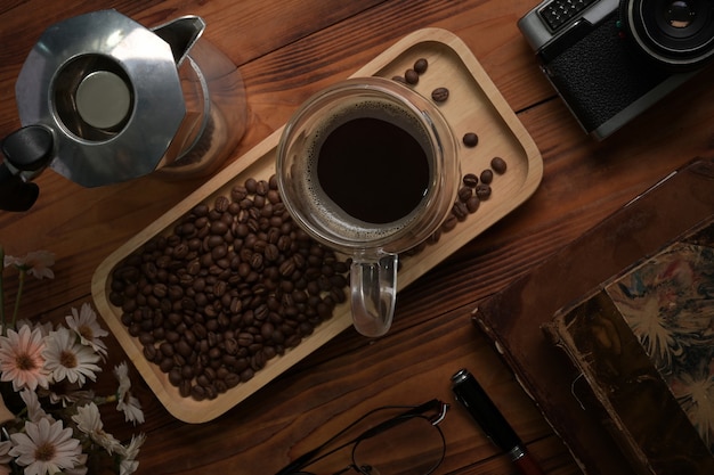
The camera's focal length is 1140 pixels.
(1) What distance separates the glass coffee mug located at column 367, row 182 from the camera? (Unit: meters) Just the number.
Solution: 0.610
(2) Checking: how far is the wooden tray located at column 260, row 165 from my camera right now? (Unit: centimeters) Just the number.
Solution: 66.1
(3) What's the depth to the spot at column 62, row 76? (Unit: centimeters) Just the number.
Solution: 57.8
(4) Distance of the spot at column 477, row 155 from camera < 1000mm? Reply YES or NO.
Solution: YES
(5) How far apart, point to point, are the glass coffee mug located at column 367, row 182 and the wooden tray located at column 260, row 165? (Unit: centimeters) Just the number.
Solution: 8.1
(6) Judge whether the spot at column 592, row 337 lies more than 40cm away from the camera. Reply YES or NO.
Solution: YES
